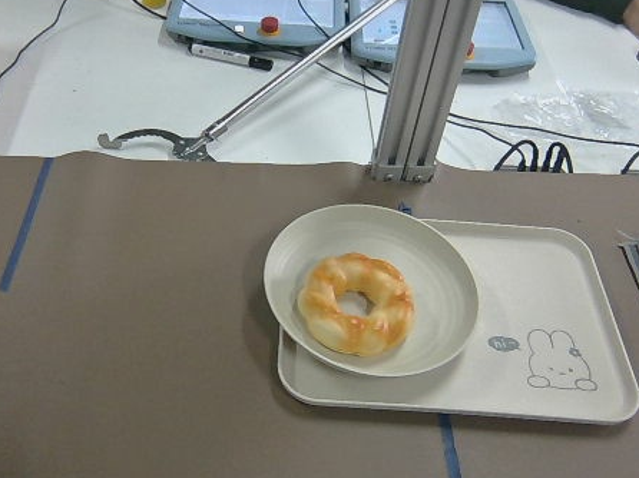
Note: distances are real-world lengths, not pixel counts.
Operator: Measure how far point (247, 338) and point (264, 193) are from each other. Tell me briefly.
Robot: Roughly 19.1 centimeters in a straight line.
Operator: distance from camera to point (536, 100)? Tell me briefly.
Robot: 107.4 centimeters or so.
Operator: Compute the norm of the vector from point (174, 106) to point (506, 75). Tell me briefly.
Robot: Estimated: 53.7 centimeters.
